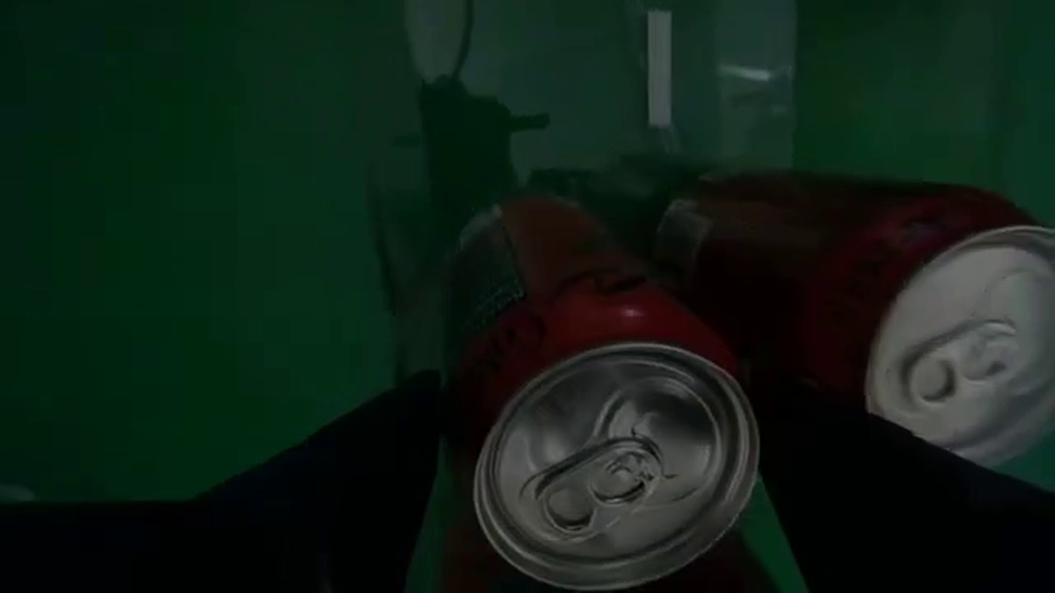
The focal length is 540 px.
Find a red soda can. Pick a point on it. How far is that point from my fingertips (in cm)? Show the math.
Where the fingertips would meet: at (583, 391), depth ≈ 10.9 cm
Red soda can: at (610, 435), depth ≈ 10.0 cm
Forward = object depth - fingertip depth = 10.0 - 10.9 = -0.9 cm
Right of the fingertips ≈ 0.4 cm
Down from the fingertips ≈ 0.7 cm
Straight-line distance = √(forward² + right² + down²) = √((-0.9)² + 0.4² + 0.7²) = 1.2 cm
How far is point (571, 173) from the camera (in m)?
0.22
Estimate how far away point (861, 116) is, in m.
0.23
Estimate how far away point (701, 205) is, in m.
0.19
